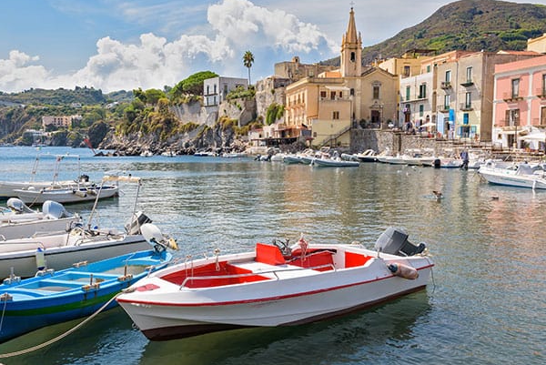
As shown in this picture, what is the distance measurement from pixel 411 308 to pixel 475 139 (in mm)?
54707

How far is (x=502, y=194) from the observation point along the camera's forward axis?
1288 inches

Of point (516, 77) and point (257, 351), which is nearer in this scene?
point (257, 351)

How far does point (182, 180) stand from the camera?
45329 millimetres

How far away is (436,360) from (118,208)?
23.0m

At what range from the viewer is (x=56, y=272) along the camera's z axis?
439 inches

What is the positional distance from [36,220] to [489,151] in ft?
159

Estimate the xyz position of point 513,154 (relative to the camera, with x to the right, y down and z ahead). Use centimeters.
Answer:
(2308, -271, 5021)

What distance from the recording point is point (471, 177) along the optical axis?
143ft

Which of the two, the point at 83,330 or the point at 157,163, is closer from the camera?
the point at 83,330

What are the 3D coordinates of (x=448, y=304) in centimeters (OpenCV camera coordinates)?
(395, 275, 1181)

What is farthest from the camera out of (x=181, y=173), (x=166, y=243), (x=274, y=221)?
(x=181, y=173)

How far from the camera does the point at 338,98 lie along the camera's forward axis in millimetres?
79891

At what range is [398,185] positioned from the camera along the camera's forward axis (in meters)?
38.0

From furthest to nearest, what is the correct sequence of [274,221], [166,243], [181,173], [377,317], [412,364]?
[181,173] → [274,221] → [166,243] → [377,317] → [412,364]

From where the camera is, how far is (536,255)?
16323mm

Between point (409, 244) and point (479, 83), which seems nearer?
point (409, 244)

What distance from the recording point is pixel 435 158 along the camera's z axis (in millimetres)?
55612

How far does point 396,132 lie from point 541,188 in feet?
120

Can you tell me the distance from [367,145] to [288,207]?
166 ft

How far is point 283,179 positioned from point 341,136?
37.1 meters

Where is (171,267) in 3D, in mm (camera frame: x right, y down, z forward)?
(-2034, 1695, 10346)

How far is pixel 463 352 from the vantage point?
9.29 m
